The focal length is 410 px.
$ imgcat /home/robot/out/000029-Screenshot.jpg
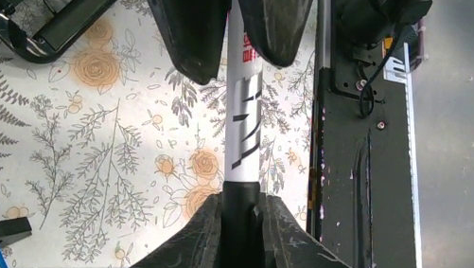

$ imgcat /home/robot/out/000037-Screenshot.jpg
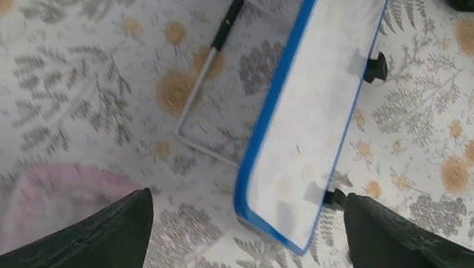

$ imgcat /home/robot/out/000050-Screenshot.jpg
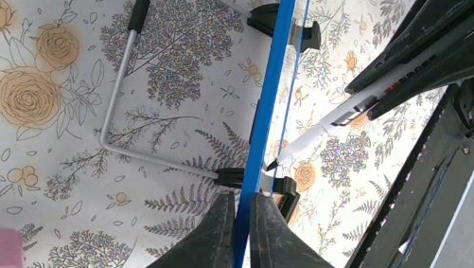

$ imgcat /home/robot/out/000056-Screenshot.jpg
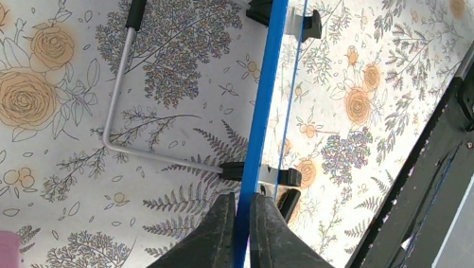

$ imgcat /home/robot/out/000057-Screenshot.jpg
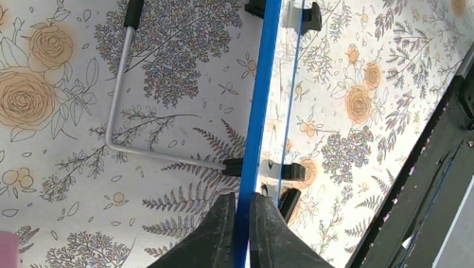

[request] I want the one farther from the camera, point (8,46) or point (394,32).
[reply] Point (394,32)
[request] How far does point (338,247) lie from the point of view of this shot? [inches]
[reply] 16.8 in
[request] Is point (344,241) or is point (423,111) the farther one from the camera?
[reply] Point (423,111)
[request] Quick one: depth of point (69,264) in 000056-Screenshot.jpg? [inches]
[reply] 11.2 in
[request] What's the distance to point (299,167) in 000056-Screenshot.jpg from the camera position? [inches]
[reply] 15.8 in
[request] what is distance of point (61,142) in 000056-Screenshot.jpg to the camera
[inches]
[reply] 11.2 in
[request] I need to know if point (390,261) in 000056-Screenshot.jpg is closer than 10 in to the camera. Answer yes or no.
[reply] No
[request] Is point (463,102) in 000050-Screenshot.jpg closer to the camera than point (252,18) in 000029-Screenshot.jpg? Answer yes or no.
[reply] No
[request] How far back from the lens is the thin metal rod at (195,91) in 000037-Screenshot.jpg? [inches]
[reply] 14.5 in
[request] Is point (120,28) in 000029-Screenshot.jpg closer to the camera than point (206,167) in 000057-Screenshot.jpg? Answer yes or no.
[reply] No
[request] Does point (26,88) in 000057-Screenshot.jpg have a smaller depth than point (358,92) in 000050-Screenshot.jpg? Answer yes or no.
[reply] No
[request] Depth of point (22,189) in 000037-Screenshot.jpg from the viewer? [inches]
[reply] 12.4 in
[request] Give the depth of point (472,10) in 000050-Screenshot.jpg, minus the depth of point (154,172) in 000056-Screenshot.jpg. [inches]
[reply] -6.0 in
